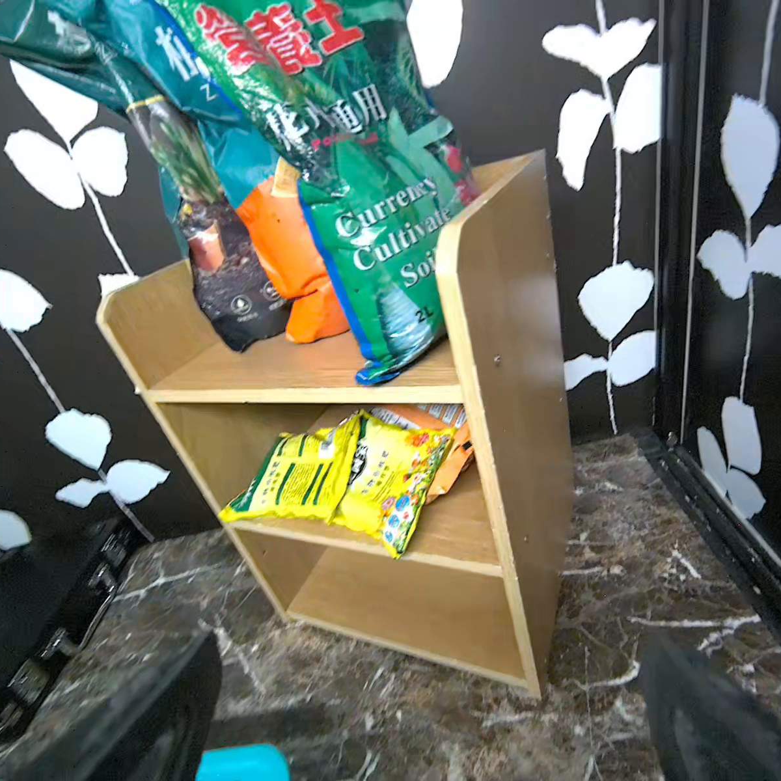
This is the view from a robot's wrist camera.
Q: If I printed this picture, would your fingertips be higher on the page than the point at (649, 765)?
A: Yes.
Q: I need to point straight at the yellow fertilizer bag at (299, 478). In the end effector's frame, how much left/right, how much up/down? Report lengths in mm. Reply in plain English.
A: Shift 123mm left and 162mm down.
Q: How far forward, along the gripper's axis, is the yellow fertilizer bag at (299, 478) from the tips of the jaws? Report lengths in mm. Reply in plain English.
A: 285mm.
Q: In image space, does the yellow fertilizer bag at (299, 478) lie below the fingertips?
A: No.
